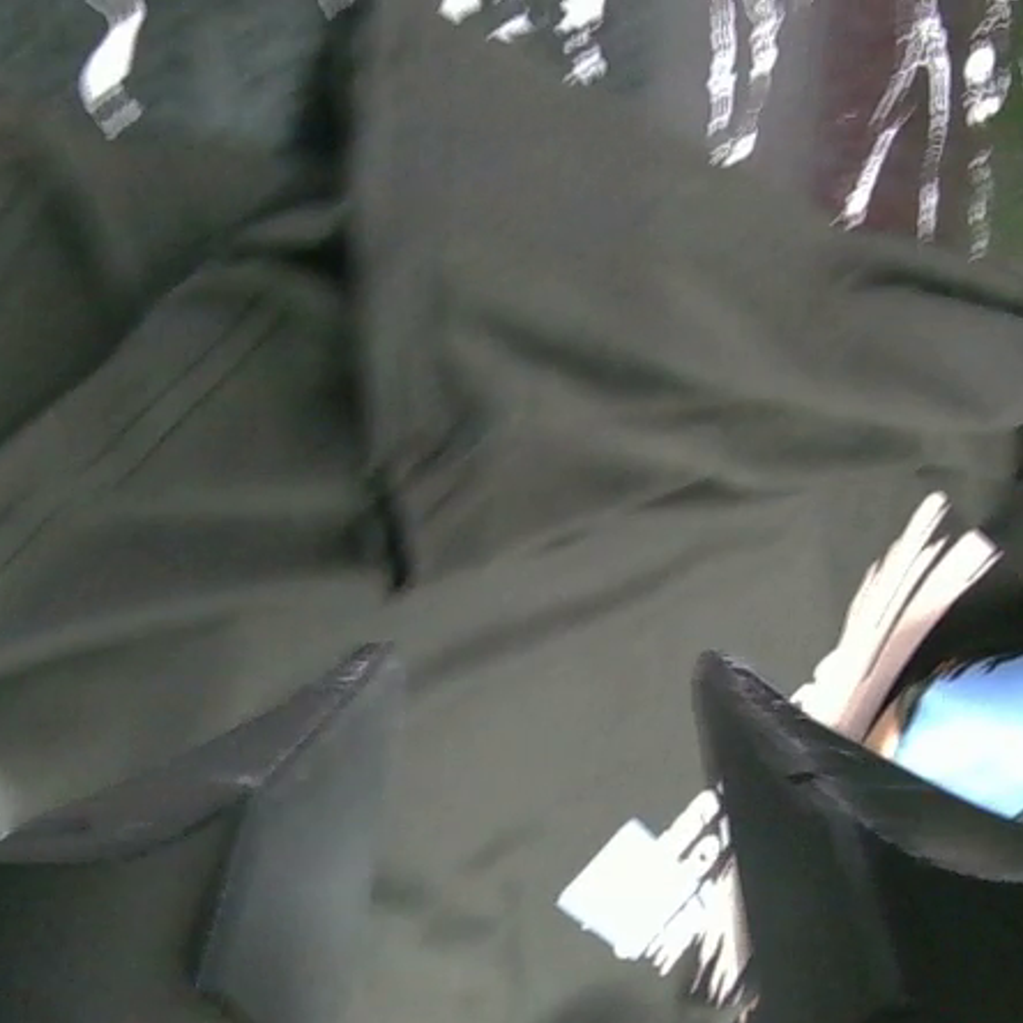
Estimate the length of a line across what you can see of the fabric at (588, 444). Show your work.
Actual span ≈ 21.9 cm
Edges: (376, 935), (708, 167)
Span in pixels = √((708 − 376)² + (935 − 167)²) = 837 px
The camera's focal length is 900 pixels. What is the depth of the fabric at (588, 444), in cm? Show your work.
Depth = focal length × actual span / span in pixels = 900 × 21.9 / 837 = 23.5 cm
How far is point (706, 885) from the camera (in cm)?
31.2
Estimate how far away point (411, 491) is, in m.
0.207
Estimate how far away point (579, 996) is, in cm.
29.8
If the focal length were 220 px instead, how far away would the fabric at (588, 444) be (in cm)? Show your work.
Depth = focal length × actual span / span in pixels = 220 × 21.9 / 837 = 5.8 cm
